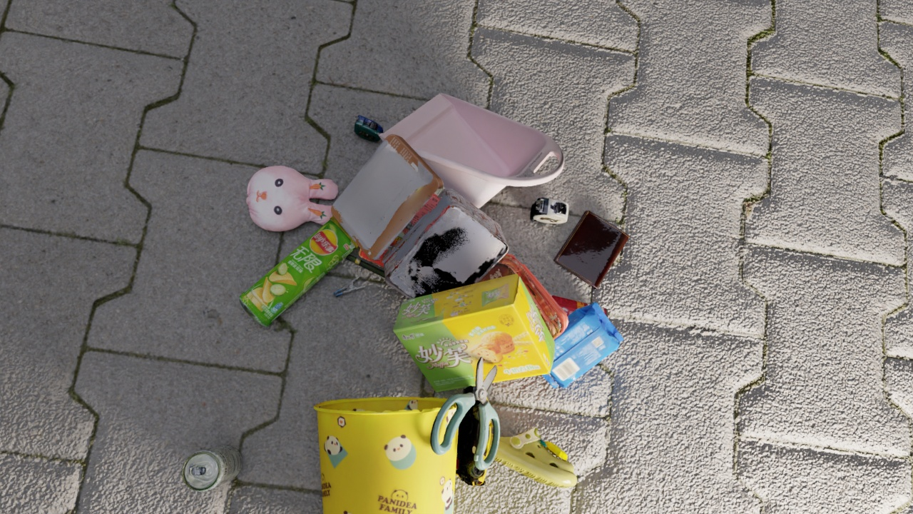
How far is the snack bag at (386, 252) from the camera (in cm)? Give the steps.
Endpoints: (347, 259), (442, 191)
Physical size: about 20.9 cm
Size in pixels = sqrt((442 - 347)^2 + (259 - 191)^2) = 117 px
Focal length: about 650 px
Depth = focal length * physical size / size in pixels = 650 * 20.9 / 117 = 116.1 cm
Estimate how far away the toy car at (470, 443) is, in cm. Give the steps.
Endpoints: (471, 408), (481, 486)
Physical size: about 12.3 cm
Size in pixels = sqrt((481 - 471)^2 + (486 - 408)^2) = 79 px
Depth = focal length * physical size / size in pixels = 650 * 12.3 / 79 = 101.2 cm
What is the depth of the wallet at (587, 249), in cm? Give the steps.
Endpoints: (609, 222), (574, 275)
Physical size: about 11.8 cm
Size in pixels = sqrt((609 - 574)^2 + (275 - 222)^2) = 64 px
Depth = focal length * physical size / size in pixels = 650 * 11.8 / 64 = 119.8 cm
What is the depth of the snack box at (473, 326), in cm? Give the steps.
Endpoints: (408, 352), (544, 321)
Physical size: about 22.0 cm
Size in pixels = sqrt((544 - 408)^2 + (352 - 321)^2) = 139 px
Depth = focal length * physical size / size in pixels = 650 * 22.0 / 139 = 102.9 cm
